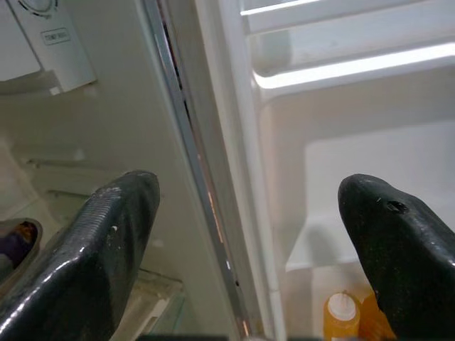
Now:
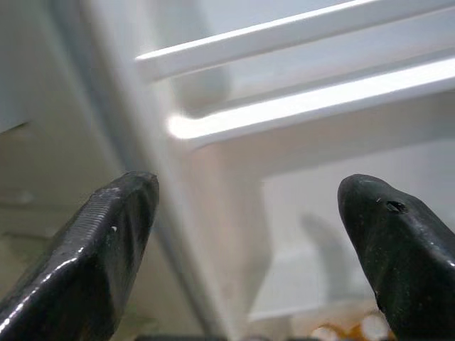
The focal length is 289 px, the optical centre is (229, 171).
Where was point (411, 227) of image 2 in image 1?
on the gripper
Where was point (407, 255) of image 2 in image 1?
on the gripper
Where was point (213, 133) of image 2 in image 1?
[278, 91]
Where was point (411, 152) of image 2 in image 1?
[440, 127]
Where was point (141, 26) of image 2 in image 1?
out of view
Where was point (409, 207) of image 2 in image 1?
on the gripper
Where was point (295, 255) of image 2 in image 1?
[323, 221]
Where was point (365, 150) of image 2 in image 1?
[399, 123]
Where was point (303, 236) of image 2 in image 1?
[332, 203]
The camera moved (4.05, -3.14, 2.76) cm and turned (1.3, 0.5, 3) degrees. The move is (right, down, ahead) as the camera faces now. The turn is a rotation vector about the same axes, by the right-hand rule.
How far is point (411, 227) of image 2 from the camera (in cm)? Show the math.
Match in image 1: it moves with the camera, so can't triangulate
Depth by eye ≈ 6.5 cm
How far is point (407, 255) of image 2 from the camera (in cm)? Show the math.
Match in image 1: it moves with the camera, so can't triangulate
Depth by eye ≈ 6.5 cm
